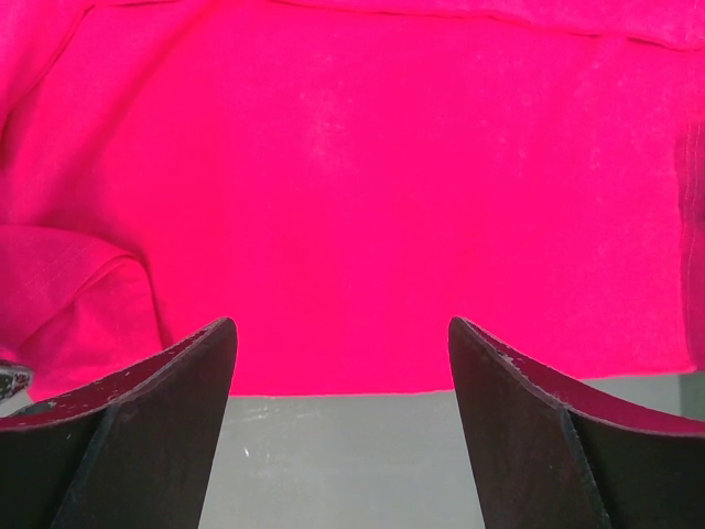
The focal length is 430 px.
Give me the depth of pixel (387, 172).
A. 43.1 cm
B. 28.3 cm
B.

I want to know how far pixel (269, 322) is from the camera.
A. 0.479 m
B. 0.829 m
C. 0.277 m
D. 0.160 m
C.

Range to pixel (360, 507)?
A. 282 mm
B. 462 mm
A.

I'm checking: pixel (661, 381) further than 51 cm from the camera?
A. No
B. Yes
A.

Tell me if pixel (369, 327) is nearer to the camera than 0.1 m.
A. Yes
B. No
B.

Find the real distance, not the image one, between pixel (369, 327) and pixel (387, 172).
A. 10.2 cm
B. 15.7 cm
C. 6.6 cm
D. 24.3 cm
A.

